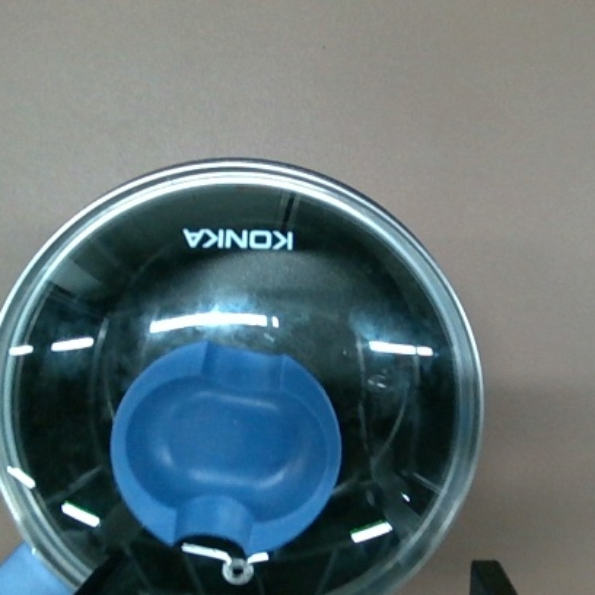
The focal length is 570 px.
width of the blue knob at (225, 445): 6.3 cm
